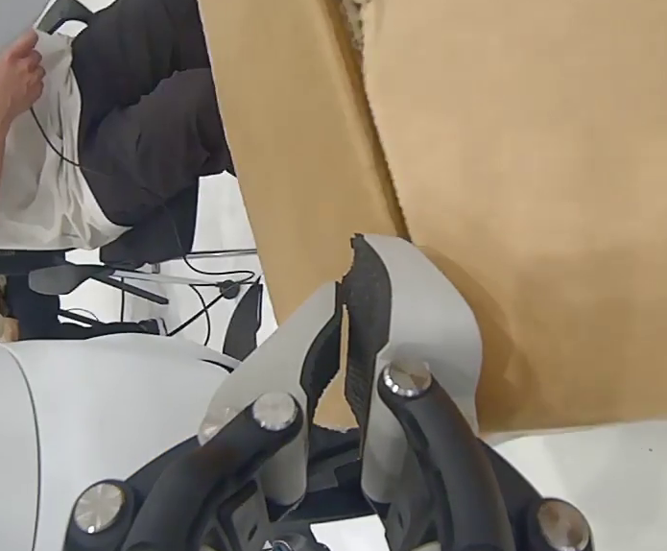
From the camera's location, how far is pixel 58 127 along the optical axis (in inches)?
31.21

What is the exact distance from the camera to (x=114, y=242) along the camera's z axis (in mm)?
922

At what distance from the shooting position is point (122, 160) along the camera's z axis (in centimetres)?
74.6

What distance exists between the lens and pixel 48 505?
273 mm

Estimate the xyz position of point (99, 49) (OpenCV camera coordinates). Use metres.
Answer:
(-0.401, -0.382, 0.756)

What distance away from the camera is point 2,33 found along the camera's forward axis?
0.394 m

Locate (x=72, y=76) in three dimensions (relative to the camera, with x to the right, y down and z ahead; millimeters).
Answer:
(-470, -354, 795)

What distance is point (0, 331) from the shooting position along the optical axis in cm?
148.9

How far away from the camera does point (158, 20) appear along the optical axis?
28.35 inches

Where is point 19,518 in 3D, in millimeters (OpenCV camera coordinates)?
(-190, 146, 263)

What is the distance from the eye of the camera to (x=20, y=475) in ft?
0.891

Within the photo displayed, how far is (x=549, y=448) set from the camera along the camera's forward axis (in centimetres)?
24.7
